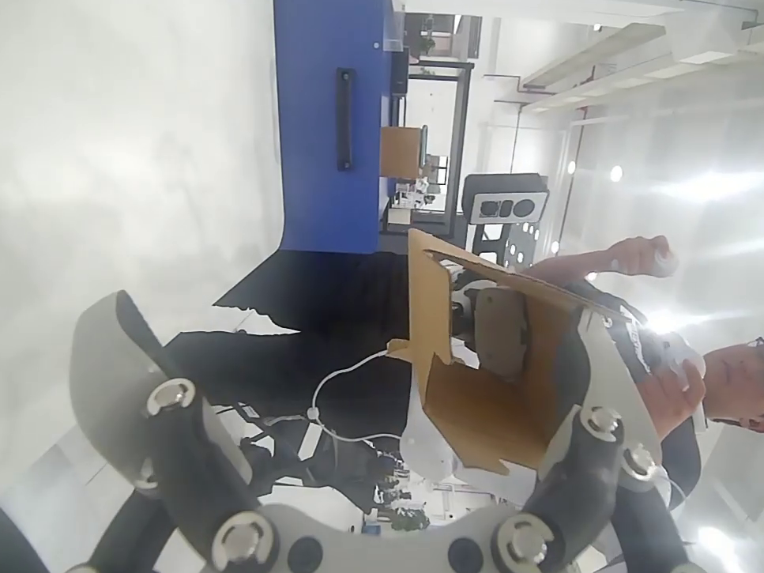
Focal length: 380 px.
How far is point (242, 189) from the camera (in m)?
0.450
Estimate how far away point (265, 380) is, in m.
0.830
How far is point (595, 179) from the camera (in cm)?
717.1
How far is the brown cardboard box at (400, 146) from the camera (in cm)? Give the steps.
Real size: about 8.3 cm
Edges: (399, 178), (402, 127)
Size in pixels = sqrt((402 - 399)^2 + (178 - 127)^2) = 51 px
Depth = focal length * real size / size in pixels = 380 * 8.3 / 51 = 61.8 cm
